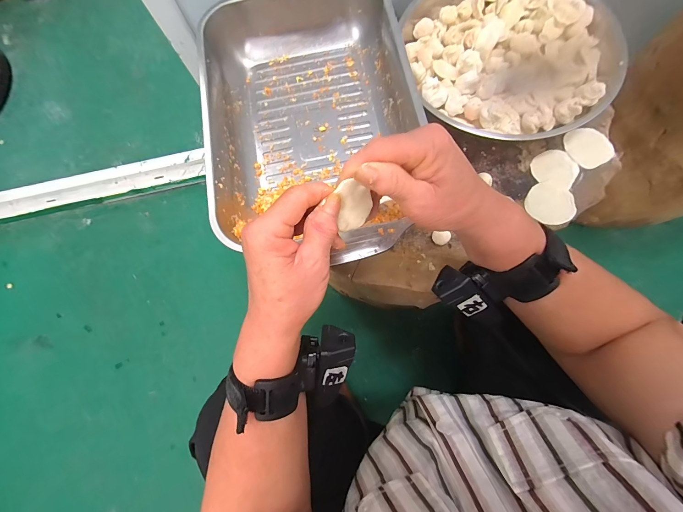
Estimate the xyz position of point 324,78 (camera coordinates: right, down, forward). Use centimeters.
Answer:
(-2.5, -25.4, 41.9)

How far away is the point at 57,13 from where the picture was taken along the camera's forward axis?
3.384ft

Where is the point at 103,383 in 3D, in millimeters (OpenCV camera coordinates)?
(-572, 306, 703)

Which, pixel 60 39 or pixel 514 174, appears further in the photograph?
pixel 60 39

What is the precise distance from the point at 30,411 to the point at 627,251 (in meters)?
1.567

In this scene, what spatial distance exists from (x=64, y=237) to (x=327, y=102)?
866 mm

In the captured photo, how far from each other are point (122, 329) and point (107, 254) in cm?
21.5

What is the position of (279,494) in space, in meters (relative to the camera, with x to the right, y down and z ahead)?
(-0.048, 0.185, 0.226)

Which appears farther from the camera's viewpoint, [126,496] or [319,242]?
[126,496]

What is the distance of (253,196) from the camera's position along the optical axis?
372 mm

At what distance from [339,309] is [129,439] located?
1.892 ft

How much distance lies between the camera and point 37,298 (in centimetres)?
77.9

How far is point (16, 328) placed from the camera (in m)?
0.759

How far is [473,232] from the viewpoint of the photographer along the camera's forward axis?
21.3cm

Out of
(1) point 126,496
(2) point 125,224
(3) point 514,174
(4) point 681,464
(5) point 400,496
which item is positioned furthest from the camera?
(2) point 125,224

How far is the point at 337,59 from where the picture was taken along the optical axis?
431 millimetres

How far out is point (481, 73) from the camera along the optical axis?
1.192 feet

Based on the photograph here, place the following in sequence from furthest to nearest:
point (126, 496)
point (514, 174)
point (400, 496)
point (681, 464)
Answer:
point (126, 496)
point (514, 174)
point (400, 496)
point (681, 464)

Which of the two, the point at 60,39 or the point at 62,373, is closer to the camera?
the point at 62,373

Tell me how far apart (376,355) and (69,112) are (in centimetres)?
117.3

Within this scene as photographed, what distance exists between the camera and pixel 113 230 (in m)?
0.805

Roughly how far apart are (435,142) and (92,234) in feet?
3.208

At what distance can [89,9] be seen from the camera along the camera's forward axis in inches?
40.03
